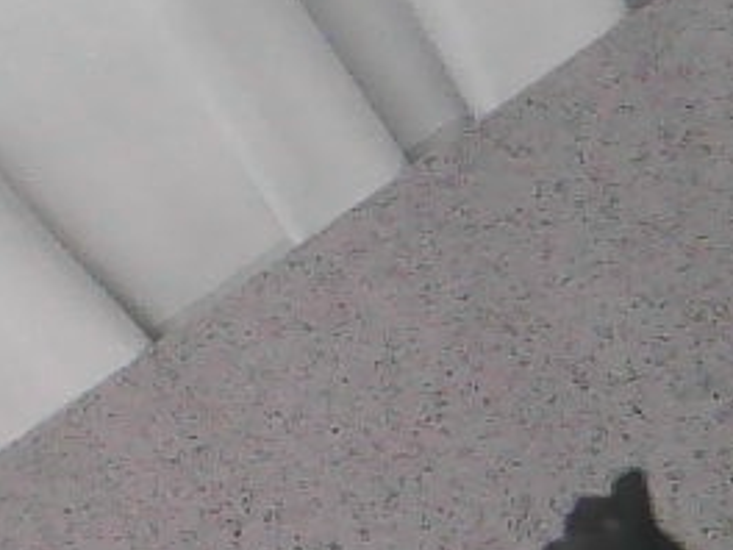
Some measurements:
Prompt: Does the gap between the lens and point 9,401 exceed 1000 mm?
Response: no

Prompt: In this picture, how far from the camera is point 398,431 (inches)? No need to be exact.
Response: Looks like 23 in.

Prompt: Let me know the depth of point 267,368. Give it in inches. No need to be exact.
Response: 25 in or so.

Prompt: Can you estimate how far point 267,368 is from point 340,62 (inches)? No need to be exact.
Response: I get 6 in.

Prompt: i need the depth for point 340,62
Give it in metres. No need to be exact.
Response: Maybe 0.65 m.

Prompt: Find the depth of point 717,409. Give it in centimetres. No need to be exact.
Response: 55 cm, roughly.

